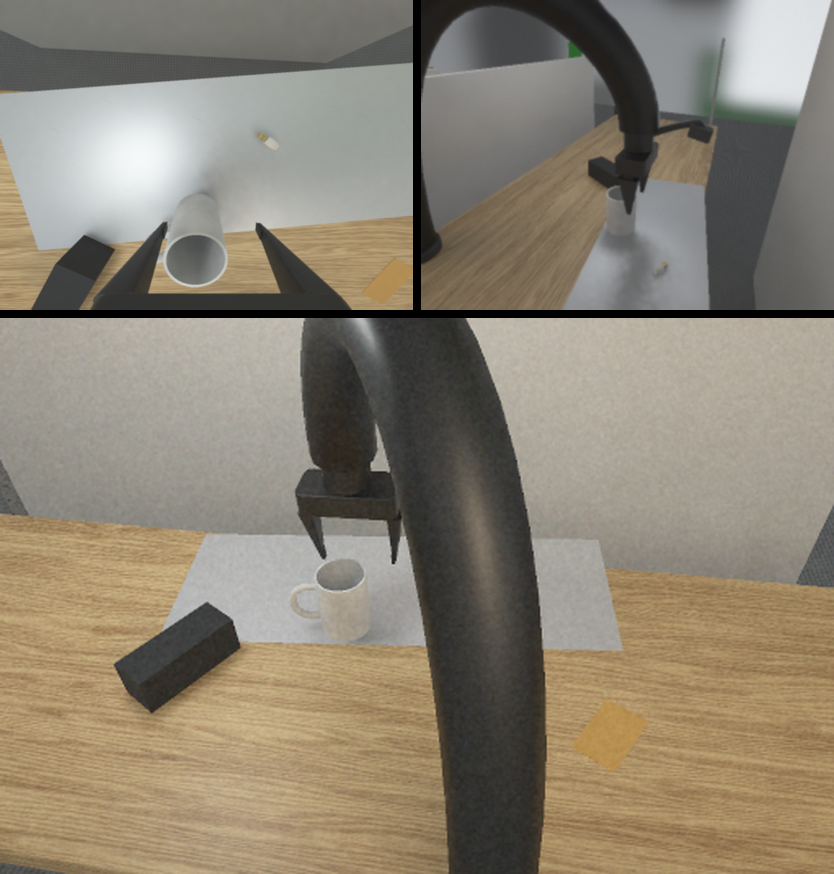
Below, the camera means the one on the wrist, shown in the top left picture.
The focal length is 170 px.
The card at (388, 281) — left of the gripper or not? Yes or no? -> no
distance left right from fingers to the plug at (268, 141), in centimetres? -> 7.9 to the right
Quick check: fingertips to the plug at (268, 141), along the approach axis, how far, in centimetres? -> 7.4
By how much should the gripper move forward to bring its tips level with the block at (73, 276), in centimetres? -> 2.5
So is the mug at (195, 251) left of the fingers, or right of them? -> left
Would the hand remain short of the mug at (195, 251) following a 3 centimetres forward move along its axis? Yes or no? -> yes
